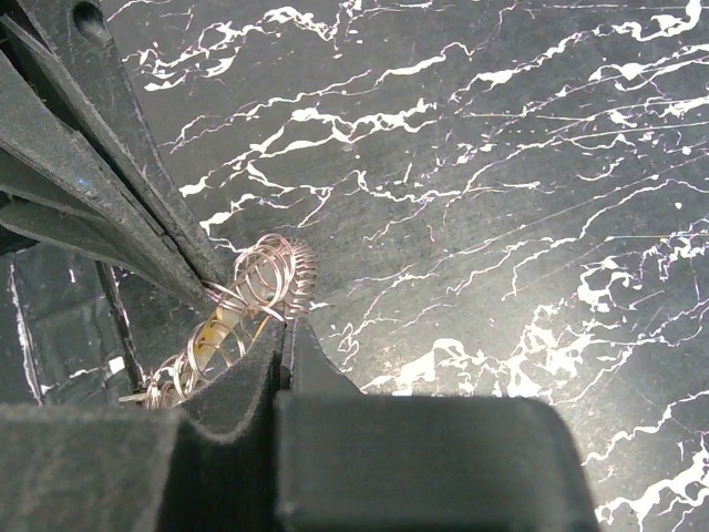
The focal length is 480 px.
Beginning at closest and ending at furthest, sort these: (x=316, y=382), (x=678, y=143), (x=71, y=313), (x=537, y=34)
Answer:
(x=316, y=382)
(x=71, y=313)
(x=678, y=143)
(x=537, y=34)

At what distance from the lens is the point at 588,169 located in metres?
0.386

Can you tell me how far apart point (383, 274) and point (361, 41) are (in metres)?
0.208

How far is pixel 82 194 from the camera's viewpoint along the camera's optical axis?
116mm

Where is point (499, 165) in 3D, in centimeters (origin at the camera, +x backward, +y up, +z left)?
(-38.4, 7.8, -11.1)

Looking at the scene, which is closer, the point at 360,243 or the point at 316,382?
the point at 316,382

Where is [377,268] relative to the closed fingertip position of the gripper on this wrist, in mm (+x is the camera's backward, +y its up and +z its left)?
(-207, 17, -37)

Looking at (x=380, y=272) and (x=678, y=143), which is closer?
(x=380, y=272)

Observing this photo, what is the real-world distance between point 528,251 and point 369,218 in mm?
119

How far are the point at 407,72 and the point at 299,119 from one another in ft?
0.325

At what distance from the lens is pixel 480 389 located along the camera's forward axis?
1.088 ft

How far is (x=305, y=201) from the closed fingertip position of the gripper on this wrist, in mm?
232

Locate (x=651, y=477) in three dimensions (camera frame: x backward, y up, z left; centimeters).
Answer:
(-32.1, -13.5, -18.9)

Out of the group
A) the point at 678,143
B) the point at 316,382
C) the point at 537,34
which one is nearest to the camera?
the point at 316,382

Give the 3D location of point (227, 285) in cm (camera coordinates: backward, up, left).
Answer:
(-14.7, -0.6, 4.0)

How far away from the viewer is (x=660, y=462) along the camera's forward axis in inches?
12.73

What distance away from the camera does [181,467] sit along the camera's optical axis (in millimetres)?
36

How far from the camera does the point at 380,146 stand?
15.16 inches

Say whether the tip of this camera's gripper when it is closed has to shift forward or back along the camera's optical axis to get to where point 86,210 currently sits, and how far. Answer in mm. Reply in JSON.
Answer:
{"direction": "back", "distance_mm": 21}

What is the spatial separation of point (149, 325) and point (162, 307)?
0.016 meters

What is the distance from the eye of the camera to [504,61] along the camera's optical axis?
0.413 metres

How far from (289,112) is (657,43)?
0.313m

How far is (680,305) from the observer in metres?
0.356

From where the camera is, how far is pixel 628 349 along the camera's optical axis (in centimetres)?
34.5

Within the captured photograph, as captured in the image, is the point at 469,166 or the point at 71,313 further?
the point at 469,166

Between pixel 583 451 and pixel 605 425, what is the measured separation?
2.4 centimetres

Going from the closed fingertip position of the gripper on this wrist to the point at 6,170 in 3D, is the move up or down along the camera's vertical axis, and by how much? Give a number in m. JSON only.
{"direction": "up", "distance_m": 0.047}
